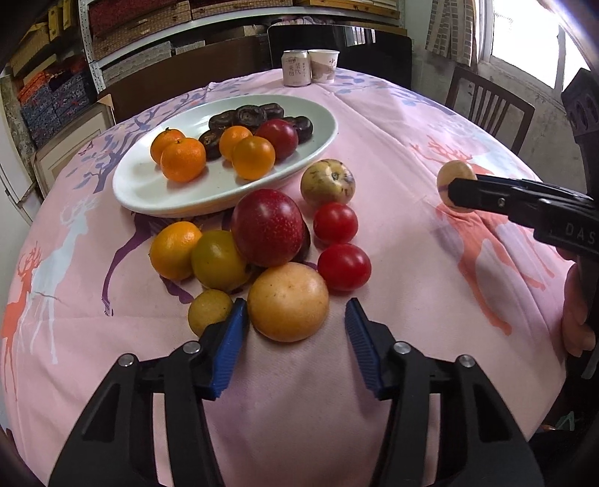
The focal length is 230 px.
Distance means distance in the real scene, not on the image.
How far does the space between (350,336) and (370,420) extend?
0.05m

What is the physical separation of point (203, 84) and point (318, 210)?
3.917 feet

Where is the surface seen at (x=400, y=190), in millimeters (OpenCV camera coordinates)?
(94, -51, 190)

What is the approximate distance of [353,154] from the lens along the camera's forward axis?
231 millimetres

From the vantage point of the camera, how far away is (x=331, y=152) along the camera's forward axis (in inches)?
9.20

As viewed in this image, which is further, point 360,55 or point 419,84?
point 419,84

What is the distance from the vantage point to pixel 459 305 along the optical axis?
0.12 m

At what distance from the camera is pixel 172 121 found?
265 millimetres

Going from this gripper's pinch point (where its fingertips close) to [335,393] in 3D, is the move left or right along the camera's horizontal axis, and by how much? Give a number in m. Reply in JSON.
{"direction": "right", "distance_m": 0.020}

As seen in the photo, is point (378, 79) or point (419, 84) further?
point (419, 84)

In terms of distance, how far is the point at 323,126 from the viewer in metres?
0.22

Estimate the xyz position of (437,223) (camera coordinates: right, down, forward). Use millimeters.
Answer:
(116, -19, 162)

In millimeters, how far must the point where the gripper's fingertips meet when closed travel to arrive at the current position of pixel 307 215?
74

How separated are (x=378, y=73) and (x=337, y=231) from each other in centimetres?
147.6

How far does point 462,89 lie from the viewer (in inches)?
33.83

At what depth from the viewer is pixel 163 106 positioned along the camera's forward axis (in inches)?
17.29

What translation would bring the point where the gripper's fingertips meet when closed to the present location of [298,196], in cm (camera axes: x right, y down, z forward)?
(0.2, -7.6, 5.7)

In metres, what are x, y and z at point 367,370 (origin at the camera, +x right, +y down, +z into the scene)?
(0.028, 0.049, 0.079)

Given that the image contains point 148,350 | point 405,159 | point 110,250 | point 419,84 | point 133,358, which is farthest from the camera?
point 419,84

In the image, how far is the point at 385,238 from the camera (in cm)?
15.7

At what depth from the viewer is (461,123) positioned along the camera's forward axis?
11.39 inches

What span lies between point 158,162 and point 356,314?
0.25m

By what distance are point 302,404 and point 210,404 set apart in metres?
0.05

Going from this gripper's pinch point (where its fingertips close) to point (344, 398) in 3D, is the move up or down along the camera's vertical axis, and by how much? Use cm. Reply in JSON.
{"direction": "down", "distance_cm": 4.1}

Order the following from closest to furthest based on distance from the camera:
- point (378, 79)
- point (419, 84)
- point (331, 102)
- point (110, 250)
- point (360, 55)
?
1. point (110, 250)
2. point (331, 102)
3. point (378, 79)
4. point (360, 55)
5. point (419, 84)

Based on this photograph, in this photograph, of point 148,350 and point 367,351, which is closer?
point 367,351

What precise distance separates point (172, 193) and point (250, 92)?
360 mm
